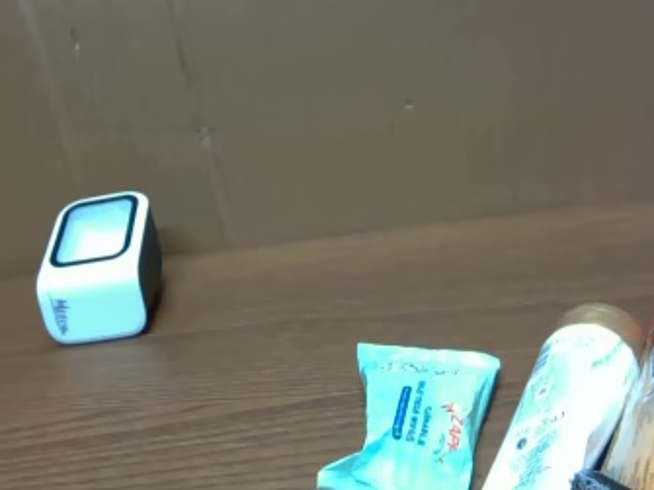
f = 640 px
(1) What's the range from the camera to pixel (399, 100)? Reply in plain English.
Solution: Its depth is about 585 mm.
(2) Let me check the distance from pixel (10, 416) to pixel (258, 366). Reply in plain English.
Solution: About 185 mm, straight-line.
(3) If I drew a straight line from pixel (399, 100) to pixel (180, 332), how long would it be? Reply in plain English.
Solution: My estimate is 283 mm.
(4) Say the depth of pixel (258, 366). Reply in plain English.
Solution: 447 mm from the camera.
